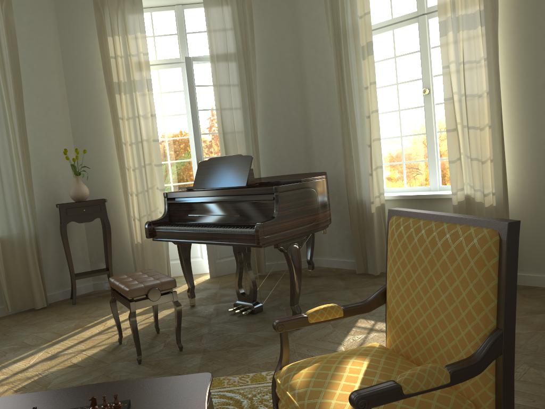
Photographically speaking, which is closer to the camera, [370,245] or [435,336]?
[435,336]

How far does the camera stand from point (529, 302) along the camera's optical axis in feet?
12.6

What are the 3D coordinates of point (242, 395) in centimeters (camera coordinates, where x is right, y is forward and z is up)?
(-18, 275, -111)

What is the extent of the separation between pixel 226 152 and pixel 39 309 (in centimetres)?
270

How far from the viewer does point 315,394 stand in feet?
5.07

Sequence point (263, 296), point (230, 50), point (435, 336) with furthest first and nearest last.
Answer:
point (230, 50) → point (263, 296) → point (435, 336)

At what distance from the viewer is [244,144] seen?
559 cm

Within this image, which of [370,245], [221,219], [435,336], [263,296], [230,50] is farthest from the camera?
[230,50]

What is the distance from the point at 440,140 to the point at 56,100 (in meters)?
4.36

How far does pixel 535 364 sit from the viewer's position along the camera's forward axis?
278 cm

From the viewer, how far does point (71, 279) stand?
214 inches

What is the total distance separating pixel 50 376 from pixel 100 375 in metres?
0.39

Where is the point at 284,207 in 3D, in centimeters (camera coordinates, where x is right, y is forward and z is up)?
(9, 359, -3)

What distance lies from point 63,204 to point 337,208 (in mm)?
3084

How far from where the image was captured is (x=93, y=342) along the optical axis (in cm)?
395

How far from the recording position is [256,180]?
4449mm

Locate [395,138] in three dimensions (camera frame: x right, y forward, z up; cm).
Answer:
(138, 532, 74)

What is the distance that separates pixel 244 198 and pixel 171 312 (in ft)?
5.03

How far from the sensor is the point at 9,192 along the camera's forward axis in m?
4.97

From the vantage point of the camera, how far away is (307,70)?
18.4 feet

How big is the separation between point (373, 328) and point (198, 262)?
3067 mm

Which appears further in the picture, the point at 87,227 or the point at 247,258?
the point at 87,227

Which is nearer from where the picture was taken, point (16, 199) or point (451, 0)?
point (451, 0)
